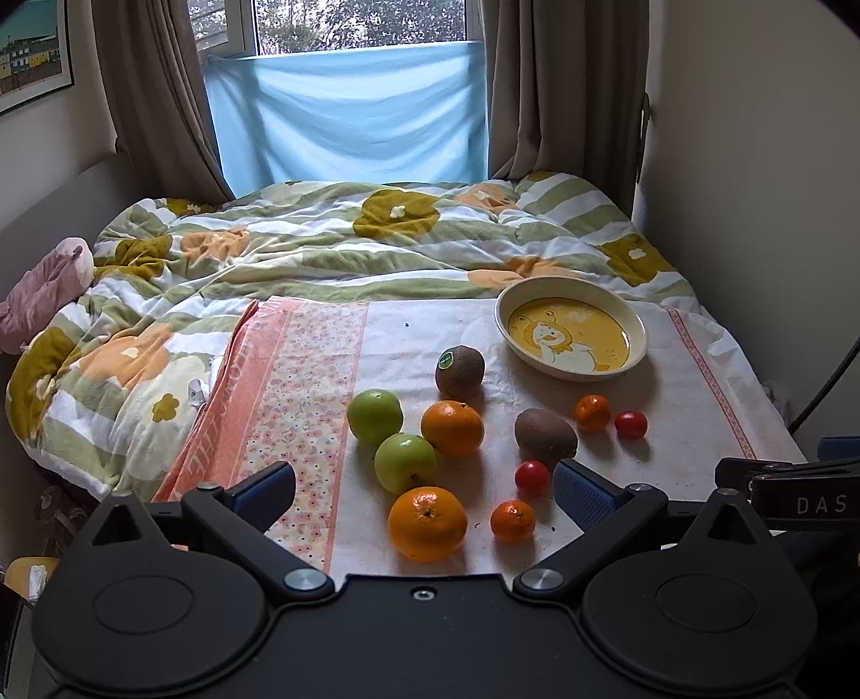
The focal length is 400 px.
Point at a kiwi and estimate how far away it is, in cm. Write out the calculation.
Position in the image: (458, 367)
Endpoints: (436, 367), (482, 378)
Apparent span = sqrt((482 - 436)^2 + (378 - 367)^2) = 47 px
Actual span ≈ 4.9 cm
Distance = focal length * actual span / apparent span = 400 * 4.9 / 47 = 41.7 cm
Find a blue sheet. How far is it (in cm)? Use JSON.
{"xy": [389, 112], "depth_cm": 135.3}
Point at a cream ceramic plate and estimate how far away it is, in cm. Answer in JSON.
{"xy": [571, 328], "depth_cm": 49.2}
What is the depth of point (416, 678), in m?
0.04
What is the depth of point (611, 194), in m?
1.37
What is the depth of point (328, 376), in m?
0.45
